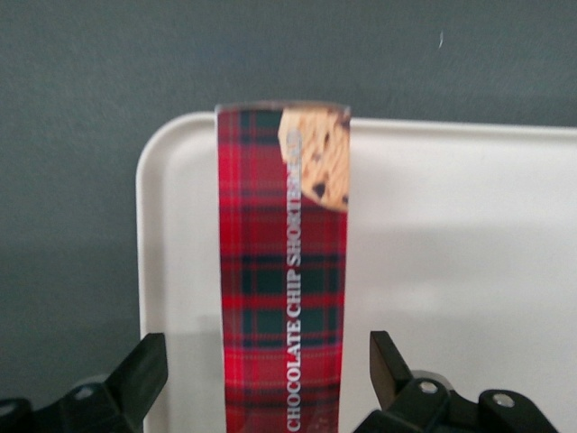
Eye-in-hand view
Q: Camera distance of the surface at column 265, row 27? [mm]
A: The depth is 173 mm.
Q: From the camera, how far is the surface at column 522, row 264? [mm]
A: About 198 mm.
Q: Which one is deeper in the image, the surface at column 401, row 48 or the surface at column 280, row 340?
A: It would be the surface at column 401, row 48.
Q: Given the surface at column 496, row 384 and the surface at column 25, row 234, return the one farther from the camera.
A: Looks like the surface at column 496, row 384.
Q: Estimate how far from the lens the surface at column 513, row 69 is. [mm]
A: 185 mm from the camera.
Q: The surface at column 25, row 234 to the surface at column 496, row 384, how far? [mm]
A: ~275 mm
